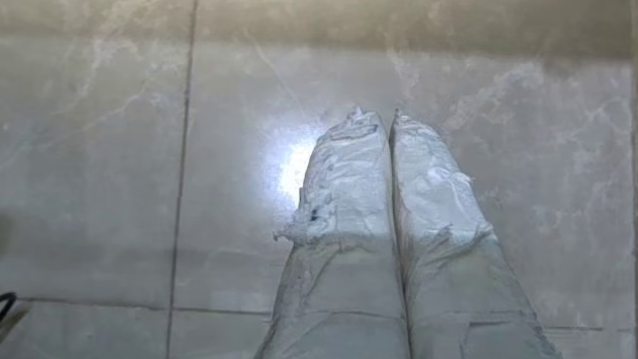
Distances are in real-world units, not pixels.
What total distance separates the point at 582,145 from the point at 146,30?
1.926 feet

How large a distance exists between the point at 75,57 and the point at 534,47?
0.60m

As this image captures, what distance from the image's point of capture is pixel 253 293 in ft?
2.66

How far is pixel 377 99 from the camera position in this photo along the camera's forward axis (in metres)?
0.84

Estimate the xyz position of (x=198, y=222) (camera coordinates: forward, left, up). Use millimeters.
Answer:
(823, 152, -54)

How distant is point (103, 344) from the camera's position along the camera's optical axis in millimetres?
804

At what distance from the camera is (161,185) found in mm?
829

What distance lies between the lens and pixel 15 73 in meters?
0.85

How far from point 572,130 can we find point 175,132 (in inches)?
20.17

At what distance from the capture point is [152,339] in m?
0.81

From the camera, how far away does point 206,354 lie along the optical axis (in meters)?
0.80

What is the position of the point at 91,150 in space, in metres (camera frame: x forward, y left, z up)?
(0.834, 0.291, 0.037)

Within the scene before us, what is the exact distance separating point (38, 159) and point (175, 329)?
27.7cm

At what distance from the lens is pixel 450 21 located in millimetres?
856

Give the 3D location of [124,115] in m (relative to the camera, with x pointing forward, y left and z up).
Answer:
(0.840, 0.251, 0.083)

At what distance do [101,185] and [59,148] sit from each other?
0.07 m

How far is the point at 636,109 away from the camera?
831 millimetres

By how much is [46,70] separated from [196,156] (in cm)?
22.9
